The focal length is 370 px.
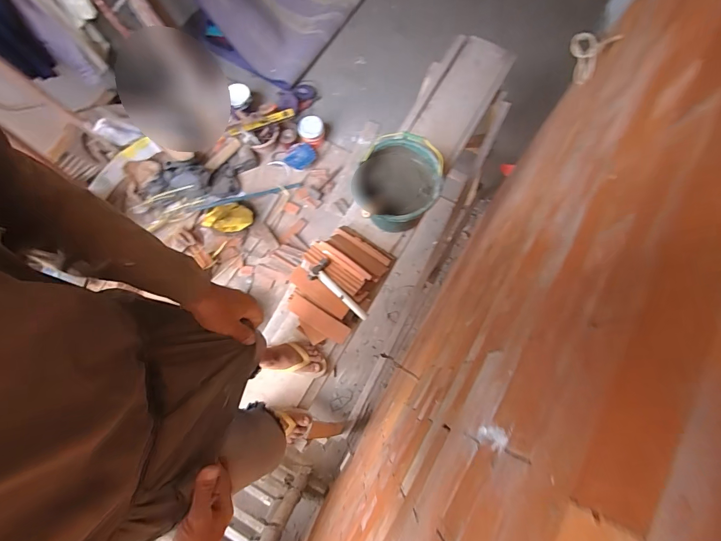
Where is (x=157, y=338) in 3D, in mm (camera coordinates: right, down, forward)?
(-249, 83, 455)

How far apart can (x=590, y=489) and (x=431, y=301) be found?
2.156m

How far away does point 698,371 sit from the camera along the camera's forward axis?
182 mm

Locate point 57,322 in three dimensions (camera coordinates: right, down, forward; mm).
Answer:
(-215, 37, 264)

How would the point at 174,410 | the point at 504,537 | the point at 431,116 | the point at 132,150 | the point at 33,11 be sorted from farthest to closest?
the point at 132,150 → the point at 33,11 → the point at 431,116 → the point at 174,410 → the point at 504,537

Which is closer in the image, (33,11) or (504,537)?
(504,537)

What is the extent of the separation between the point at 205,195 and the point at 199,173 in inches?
6.28

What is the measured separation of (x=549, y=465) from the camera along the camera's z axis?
0.261 metres

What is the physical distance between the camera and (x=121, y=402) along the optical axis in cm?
32.6

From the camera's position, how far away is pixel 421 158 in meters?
1.296

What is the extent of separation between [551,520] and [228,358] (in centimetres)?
42.2

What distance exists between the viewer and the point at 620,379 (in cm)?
23.6

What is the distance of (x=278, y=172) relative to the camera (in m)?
2.641

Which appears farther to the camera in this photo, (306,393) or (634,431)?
(306,393)

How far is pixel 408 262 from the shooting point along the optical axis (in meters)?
2.443

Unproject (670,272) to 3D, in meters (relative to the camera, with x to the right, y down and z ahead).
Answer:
(0.207, 0.001, 0.248)

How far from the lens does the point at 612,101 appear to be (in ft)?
2.228

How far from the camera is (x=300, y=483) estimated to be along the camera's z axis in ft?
6.577

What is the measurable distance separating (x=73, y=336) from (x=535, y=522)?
351 mm

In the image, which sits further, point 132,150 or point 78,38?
point 132,150

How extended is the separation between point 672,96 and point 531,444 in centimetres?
42.8

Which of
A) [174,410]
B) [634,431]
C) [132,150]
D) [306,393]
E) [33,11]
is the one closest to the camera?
[634,431]

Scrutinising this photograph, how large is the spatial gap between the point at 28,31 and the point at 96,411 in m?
2.710
